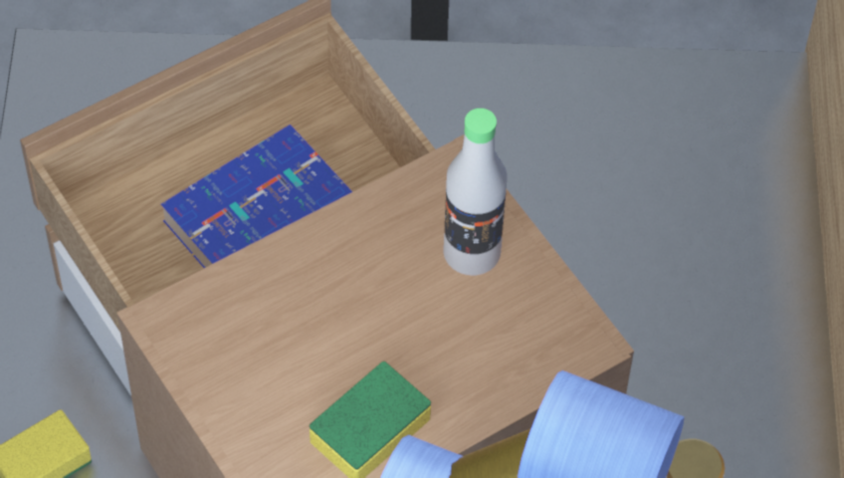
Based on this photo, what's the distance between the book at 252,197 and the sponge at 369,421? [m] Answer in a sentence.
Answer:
The direct distance between the book at 252,197 and the sponge at 369,421 works out to 0.41 meters.
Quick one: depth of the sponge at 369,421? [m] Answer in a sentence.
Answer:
Looking through the camera, the sponge at 369,421 is about 2.32 meters away.
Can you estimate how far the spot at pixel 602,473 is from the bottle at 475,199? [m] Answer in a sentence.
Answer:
The actual distance between the bottle at 475,199 and the spot at pixel 602,473 is close to 0.40 meters.
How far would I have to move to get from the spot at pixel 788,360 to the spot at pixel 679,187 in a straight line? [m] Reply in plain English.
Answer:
Straight-line distance, the spot at pixel 788,360 to the spot at pixel 679,187: 0.27 meters.
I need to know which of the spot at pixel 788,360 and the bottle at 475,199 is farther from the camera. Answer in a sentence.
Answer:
Between the spot at pixel 788,360 and the bottle at 475,199, the greater distance from the camera belongs to the spot at pixel 788,360.
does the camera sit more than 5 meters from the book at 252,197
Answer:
No.
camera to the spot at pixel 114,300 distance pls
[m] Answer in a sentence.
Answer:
The camera sees the spot at pixel 114,300 at a depth of 2.51 meters.
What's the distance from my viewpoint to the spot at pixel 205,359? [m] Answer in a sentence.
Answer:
The image puts the spot at pixel 205,359 at a depth of 2.39 meters.
